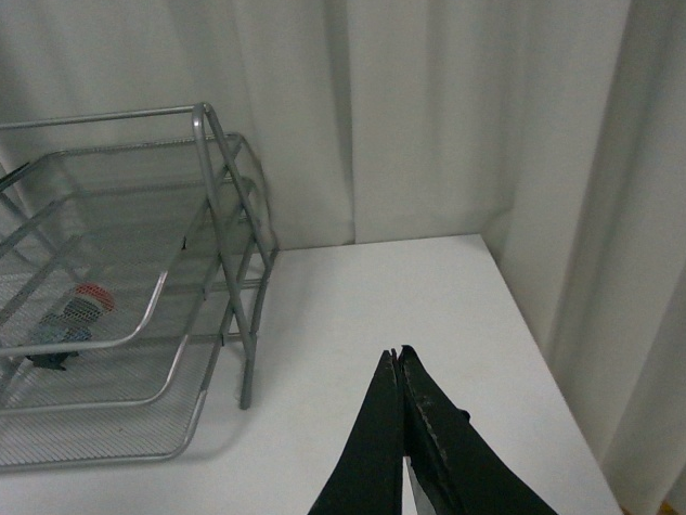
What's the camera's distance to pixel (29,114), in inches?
20.8 inches
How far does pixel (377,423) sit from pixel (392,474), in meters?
0.011 meters
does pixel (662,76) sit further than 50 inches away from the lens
No
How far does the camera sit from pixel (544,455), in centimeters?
38.6 centimeters
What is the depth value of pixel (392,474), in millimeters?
62 millimeters
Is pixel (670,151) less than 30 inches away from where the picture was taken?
Yes
